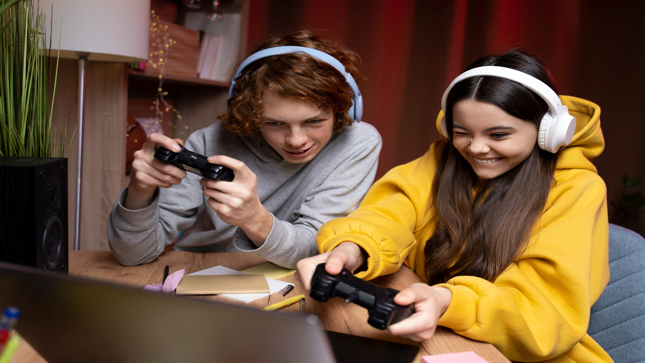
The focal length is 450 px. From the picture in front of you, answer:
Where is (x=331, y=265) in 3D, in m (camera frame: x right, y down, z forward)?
(0.01, 0.12, 0.66)

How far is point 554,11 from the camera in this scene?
2.59 meters

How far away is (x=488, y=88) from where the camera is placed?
94 cm

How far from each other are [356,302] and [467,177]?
607mm

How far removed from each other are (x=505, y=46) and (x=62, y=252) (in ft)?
3.61

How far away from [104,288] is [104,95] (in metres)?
1.51

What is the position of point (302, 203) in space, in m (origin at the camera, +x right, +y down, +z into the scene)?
(-0.05, 0.06, 1.24)

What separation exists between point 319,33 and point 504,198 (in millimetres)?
778

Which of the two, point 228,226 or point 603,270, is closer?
point 603,270

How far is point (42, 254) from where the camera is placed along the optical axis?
2.46ft

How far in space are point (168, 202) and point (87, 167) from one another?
0.75 meters

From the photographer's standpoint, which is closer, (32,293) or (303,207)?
(32,293)

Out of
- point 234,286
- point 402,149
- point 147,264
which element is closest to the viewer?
point 234,286

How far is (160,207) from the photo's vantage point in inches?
46.6

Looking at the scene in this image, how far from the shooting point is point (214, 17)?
2.26 m

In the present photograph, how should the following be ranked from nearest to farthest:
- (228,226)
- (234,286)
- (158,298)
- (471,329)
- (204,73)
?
(158,298) < (471,329) < (234,286) < (228,226) < (204,73)

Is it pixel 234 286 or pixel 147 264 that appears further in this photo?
pixel 147 264

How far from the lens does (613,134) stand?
8.83 feet

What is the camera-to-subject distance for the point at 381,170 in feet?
8.91

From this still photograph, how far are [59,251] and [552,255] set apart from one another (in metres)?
0.89

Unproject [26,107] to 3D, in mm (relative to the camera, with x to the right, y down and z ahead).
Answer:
(-553, -138, 848)

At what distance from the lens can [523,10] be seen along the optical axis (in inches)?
102

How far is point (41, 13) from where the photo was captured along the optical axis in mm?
896
